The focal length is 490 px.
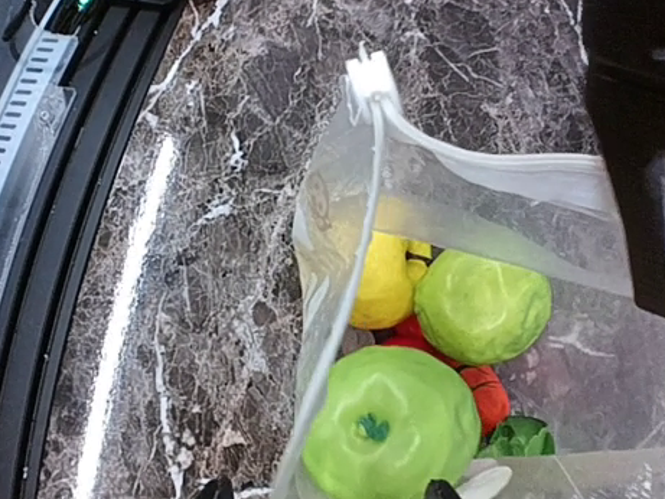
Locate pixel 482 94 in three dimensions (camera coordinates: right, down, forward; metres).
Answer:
(0.131, -0.135, 0.405)

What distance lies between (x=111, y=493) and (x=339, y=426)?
20.4 centimetres

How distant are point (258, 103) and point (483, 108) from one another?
0.190 metres

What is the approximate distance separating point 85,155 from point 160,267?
109 millimetres

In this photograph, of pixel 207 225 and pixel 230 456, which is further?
pixel 207 225

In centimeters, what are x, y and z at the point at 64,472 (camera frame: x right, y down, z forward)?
(-17.9, 14.9, 27.4)

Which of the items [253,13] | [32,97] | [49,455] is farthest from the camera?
[253,13]

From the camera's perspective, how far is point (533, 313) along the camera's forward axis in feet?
0.731

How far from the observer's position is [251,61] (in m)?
0.378

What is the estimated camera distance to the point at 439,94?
1.302 ft

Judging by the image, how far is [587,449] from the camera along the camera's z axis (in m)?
0.333

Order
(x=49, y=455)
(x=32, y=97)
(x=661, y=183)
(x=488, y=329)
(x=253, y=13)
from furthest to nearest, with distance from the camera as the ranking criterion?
1. (x=253, y=13)
2. (x=32, y=97)
3. (x=49, y=455)
4. (x=488, y=329)
5. (x=661, y=183)

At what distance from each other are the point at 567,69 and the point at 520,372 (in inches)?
11.85

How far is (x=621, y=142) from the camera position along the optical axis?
0.253 ft

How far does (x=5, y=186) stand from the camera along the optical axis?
12.46 inches

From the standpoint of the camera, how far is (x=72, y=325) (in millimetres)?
302

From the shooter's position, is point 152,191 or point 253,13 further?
point 253,13

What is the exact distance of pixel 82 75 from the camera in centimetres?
35.2

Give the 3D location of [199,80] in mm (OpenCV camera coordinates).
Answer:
(-105, -134, 366)

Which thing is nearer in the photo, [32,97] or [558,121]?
[32,97]

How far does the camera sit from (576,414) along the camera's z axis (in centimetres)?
33.9

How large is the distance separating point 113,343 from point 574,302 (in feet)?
1.139

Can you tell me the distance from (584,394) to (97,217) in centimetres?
39.2
